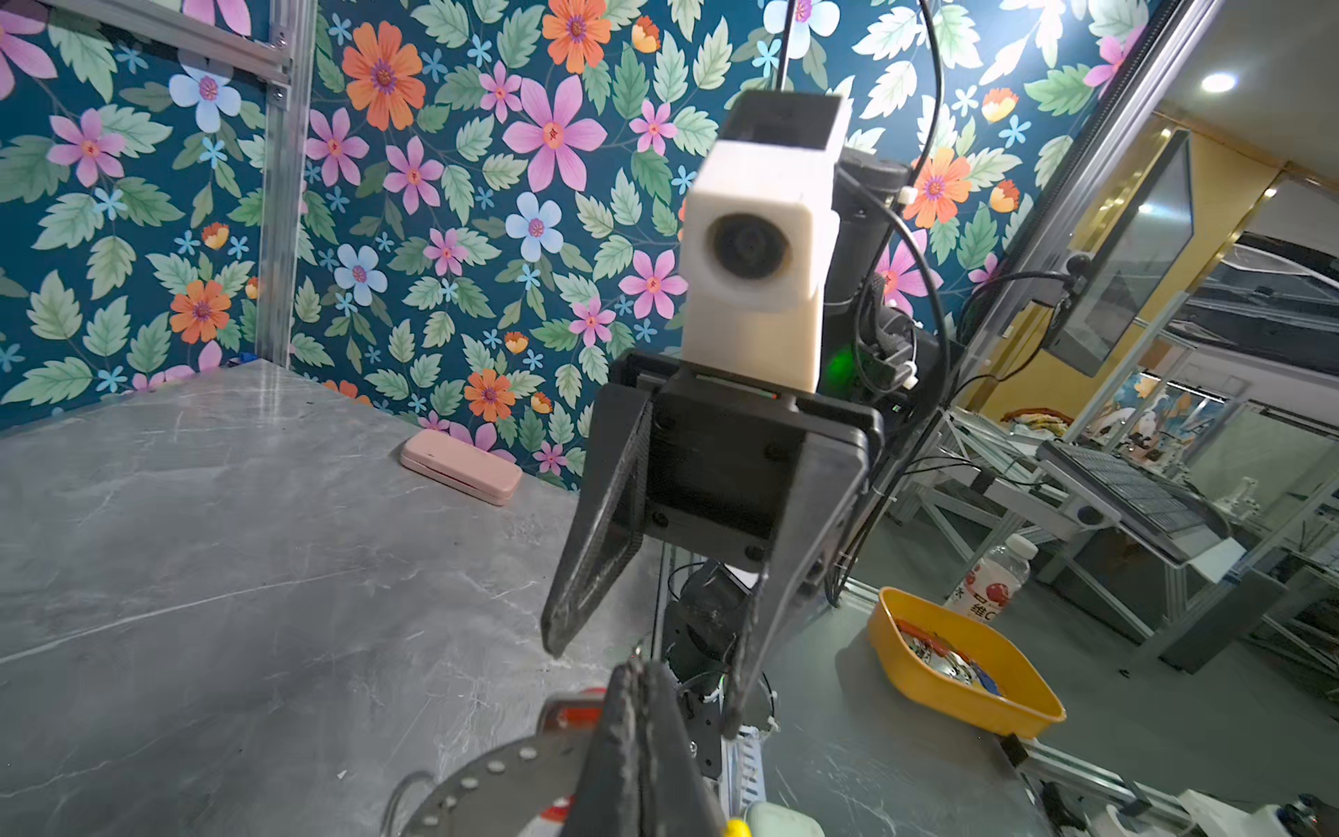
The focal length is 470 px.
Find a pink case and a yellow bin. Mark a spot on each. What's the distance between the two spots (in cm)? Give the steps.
Pink case: pixel (434, 455), depth ≈ 66.5 cm
Yellow bin: pixel (1020, 713), depth ≈ 61.2 cm
Difference across the image ≈ 85.1 cm
Depth difference = 66.5 - 61.2 = 5.3 cm
Total distance = √(difference across the image² + depth difference²) = √(85.1² + 5.3²) = 85.3 cm
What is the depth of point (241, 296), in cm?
71.7
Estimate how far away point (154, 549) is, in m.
0.438
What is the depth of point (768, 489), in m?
0.174
